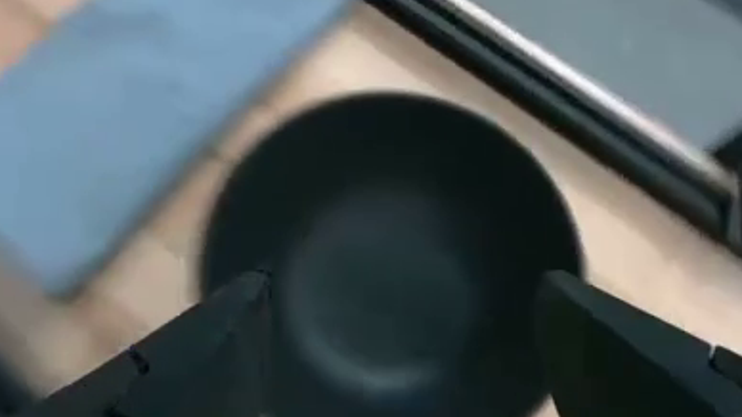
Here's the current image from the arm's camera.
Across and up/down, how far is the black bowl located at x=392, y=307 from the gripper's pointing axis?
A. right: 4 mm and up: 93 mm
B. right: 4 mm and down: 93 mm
B. right: 4 mm and down: 93 mm
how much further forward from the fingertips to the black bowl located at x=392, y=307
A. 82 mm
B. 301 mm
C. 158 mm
C. 158 mm
